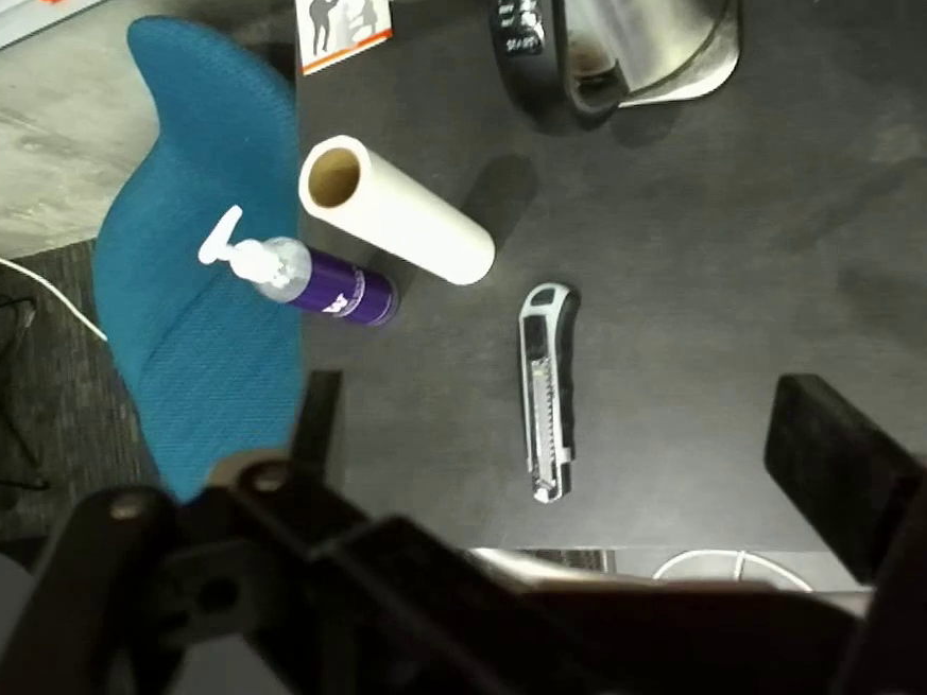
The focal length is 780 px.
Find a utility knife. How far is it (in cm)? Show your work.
Pixel: (547, 398)
Endpoints: (542, 502), (548, 282)
Apparent size = √((548 - 542)² + (502 - 282)²) = 220 px
Physical size ≈ 16.9 cm
Depth = focal length · physical size / apparent size = 780 · 16.9 / 220 = 59.9 cm
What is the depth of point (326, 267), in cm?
59.7
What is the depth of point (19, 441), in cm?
222.8
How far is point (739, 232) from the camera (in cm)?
55.5
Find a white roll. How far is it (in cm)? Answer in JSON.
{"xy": [414, 220], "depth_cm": 52.8}
